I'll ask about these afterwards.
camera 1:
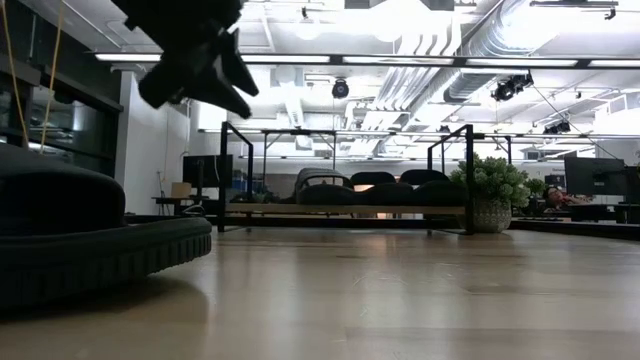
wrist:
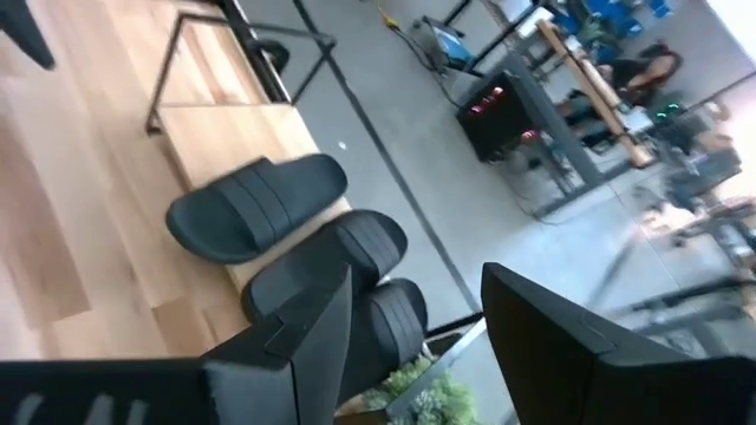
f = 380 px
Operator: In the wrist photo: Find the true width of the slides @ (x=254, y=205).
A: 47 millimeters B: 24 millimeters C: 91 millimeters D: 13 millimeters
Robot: C
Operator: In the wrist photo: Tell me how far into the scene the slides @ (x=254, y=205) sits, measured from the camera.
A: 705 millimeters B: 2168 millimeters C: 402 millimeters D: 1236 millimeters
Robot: C
